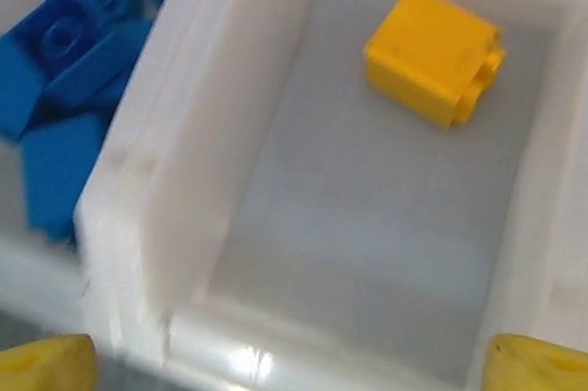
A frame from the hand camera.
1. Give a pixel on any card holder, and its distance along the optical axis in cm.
I don't see the card holder anywhere in the frame.
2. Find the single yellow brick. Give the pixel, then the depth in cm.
<435, 55>, 20.6 centimetres
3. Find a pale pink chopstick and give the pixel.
I don't see the pale pink chopstick anywhere in the frame.
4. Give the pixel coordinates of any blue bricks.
<70, 64>
